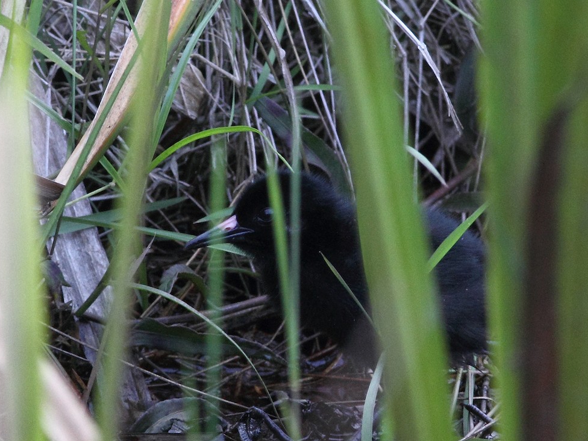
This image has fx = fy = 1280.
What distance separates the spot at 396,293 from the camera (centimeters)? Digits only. 17.8
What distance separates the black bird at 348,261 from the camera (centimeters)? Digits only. 34.2
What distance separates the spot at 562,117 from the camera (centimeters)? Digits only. 17.4
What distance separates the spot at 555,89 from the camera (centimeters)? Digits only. 17.4
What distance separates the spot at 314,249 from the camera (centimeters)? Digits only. 35.3
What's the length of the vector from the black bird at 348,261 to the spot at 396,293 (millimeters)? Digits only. 164
